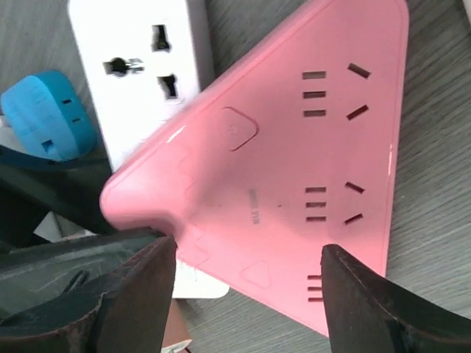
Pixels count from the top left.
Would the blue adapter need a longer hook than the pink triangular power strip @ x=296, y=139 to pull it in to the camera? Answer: yes
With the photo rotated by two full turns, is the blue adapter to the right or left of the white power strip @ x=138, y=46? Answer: left
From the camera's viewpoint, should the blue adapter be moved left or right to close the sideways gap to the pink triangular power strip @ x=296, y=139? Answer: right
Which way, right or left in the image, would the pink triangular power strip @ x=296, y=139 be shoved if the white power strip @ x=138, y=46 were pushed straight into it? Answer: right
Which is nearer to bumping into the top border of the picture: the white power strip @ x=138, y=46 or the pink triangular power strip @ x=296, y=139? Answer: the white power strip
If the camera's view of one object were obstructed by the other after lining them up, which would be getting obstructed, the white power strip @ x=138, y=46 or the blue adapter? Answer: the blue adapter
